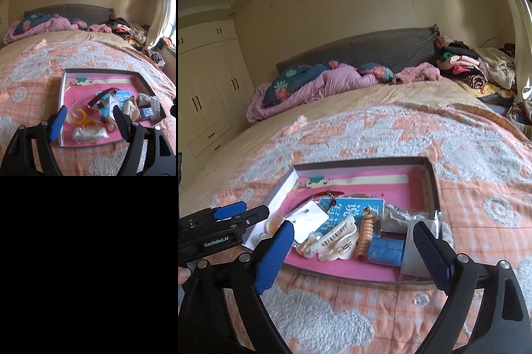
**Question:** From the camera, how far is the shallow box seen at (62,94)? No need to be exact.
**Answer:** approx. 212 millimeters

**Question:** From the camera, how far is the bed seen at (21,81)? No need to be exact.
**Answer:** approx. 229 millimeters

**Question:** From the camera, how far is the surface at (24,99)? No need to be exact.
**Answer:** approx. 198 millimeters

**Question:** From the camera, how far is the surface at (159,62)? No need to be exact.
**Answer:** approx. 1017 millimeters

